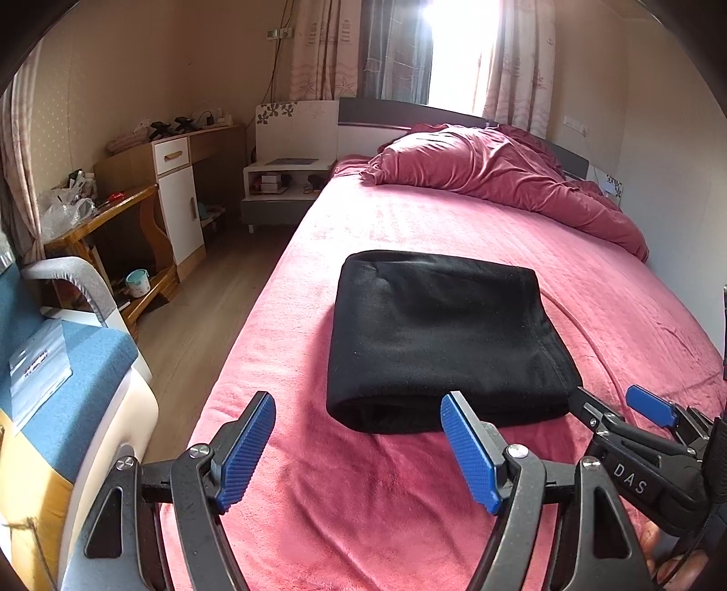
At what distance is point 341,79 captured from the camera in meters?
1.289

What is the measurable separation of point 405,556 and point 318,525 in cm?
7.9

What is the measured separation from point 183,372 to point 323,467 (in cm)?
83.9

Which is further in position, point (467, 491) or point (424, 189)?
point (424, 189)

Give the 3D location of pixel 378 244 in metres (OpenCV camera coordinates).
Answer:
(0.044, -0.154, 0.579)

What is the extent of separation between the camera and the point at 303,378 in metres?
0.313

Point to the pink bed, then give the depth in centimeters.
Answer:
(408, 500), 20.9 centimeters

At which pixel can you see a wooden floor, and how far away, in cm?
[196,318], 105.4 cm

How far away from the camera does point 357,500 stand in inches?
8.22

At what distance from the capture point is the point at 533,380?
0.230m

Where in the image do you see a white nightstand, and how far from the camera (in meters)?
(282, 187), 1.596 meters

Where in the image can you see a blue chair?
(102,368)

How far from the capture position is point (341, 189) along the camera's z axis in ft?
3.094

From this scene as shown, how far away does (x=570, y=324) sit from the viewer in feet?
1.314

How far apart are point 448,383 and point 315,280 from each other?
0.309 metres

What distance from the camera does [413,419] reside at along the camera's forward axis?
0.255 meters

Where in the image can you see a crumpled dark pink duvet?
(490, 173)

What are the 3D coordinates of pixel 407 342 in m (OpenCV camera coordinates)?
(0.048, 0.025, 0.268)

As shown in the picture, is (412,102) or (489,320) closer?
(489,320)

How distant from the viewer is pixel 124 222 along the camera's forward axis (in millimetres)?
873

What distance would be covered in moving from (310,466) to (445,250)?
503 mm

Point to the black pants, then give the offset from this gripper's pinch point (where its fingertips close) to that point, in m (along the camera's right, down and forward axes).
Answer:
[435, 337], offset (0.081, -0.014, 0.148)

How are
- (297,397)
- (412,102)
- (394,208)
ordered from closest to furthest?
1. (297,397)
2. (394,208)
3. (412,102)
